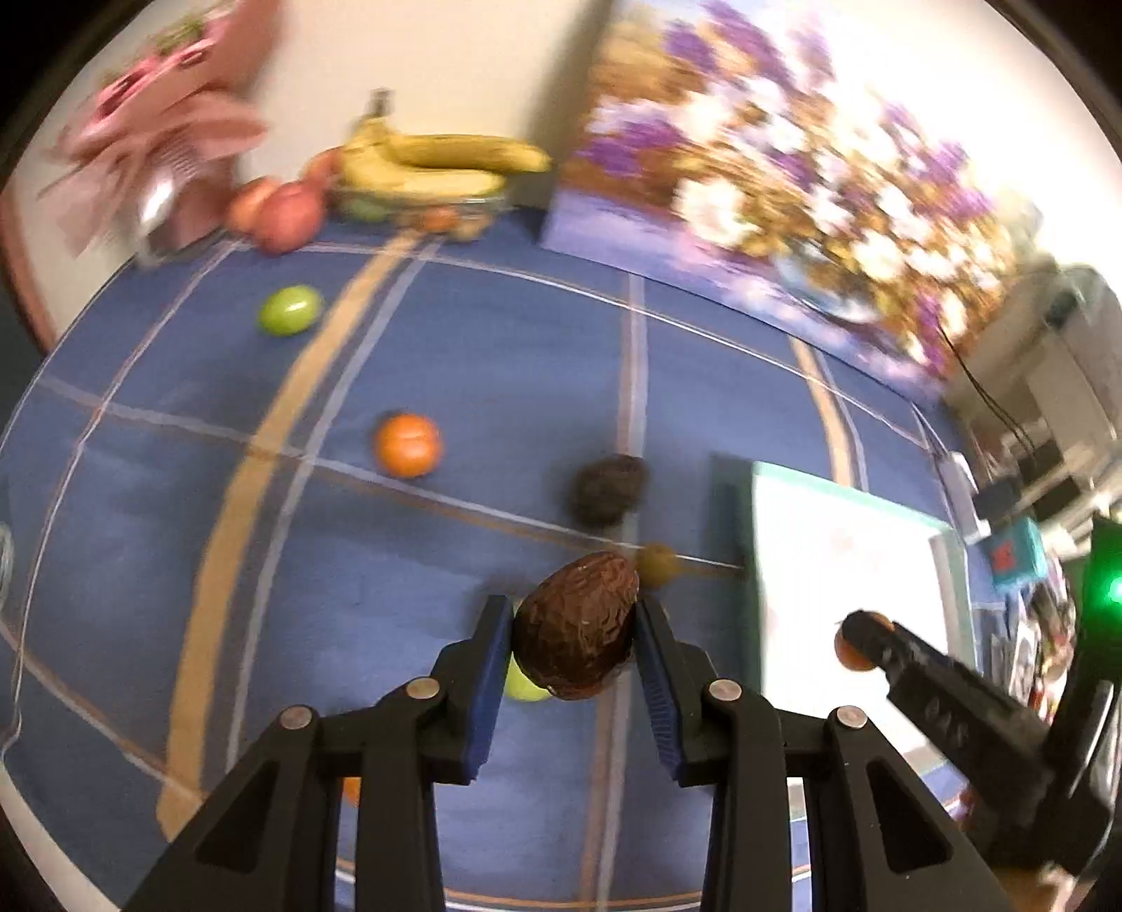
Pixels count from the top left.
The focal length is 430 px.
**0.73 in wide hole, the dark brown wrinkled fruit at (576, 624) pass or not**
No.

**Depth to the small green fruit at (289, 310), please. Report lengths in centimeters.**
24.1 cm.

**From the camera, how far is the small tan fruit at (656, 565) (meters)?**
0.229 m.

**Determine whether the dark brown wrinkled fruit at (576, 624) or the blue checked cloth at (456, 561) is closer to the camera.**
The dark brown wrinkled fruit.

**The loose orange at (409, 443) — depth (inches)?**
8.7 in.

